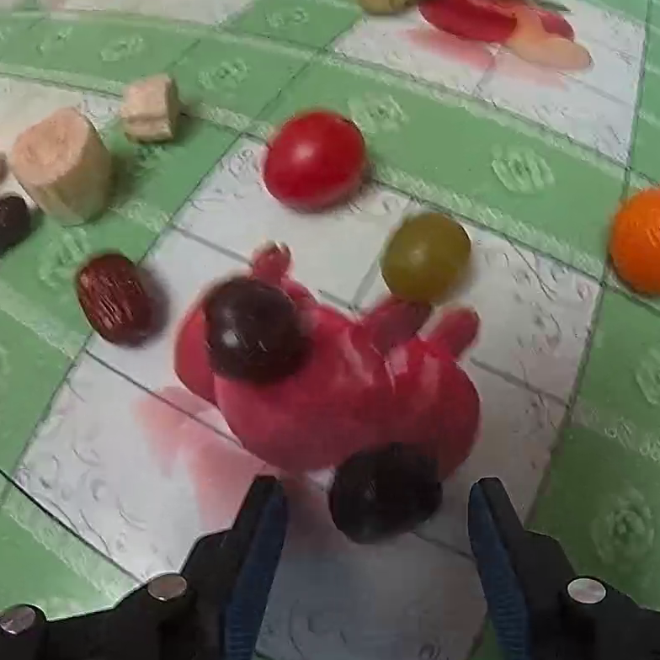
What's the grasp width for the dark round plum-like fruit?
Options: 15 mm | 46 mm | 26 mm
Answer: 26 mm
Find the distance between the dark round plum-like fruit and the camera.
Options: 66 mm | 110 mm
Answer: 110 mm
